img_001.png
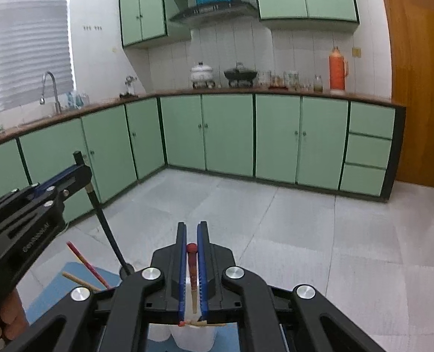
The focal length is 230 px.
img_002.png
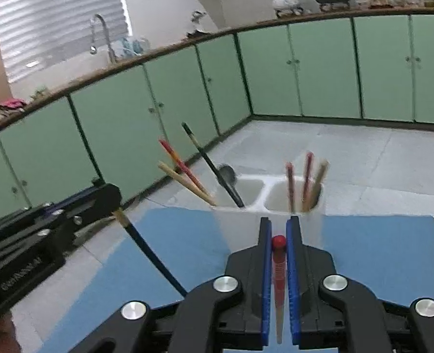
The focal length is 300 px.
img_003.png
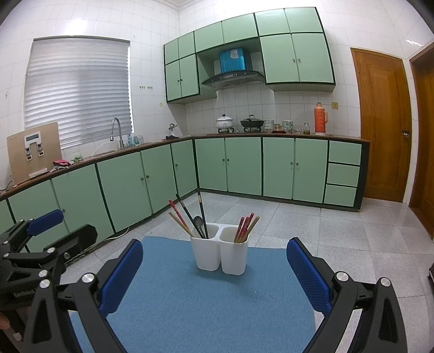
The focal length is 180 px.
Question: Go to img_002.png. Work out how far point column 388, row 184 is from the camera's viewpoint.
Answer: 126.7 cm

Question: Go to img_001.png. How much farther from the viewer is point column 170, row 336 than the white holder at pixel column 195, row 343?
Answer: 5.1 cm

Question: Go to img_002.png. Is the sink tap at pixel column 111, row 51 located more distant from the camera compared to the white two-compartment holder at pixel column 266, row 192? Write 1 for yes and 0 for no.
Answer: 1

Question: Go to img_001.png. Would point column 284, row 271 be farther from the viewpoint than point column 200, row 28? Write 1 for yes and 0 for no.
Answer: 0

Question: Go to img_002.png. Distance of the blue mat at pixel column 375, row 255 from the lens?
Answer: 38.4 cm

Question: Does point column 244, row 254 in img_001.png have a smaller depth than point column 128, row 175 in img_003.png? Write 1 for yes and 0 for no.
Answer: 1

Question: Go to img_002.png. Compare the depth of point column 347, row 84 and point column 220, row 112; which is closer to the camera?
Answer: Point column 347, row 84

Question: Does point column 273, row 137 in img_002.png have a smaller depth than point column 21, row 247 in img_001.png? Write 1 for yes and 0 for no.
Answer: 0

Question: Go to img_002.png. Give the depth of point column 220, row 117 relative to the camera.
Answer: 220.7 cm

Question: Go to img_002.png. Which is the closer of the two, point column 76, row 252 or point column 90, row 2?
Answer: Point column 76, row 252

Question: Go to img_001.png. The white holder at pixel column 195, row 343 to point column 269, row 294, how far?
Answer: 29.9 cm

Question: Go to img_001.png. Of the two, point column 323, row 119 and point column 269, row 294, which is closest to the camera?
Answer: Point column 269, row 294

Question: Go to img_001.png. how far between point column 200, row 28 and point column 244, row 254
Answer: 228.4 cm

